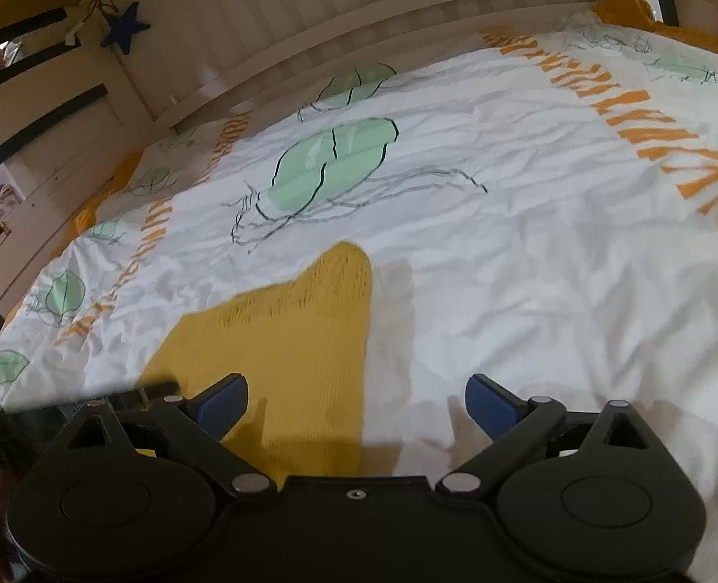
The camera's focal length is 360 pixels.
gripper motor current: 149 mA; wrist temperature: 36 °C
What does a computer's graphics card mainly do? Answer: It mainly produces the images that are shown on the screen.
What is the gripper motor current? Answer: The gripper motor current is 149 mA.
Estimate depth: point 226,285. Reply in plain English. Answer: Roughly 0.391 meters.
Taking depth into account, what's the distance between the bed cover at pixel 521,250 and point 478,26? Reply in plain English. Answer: Approximately 0.979 meters.
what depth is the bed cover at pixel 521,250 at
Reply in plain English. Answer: Roughly 0.229 meters from the viewpoint.
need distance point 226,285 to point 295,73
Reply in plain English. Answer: Best guess: 1.002 meters.
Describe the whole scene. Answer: A black two-fingered gripper is over a bed with a white cover that has green leaf-like shapes, dark line drawings and orange stripes. A piece of yellow fabric stands up near the gripper. Behind it are a pale bed frame and a dark blue star hanging at the upper left.
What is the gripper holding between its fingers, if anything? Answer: Nothing clearly held
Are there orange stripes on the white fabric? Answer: Yes, there are
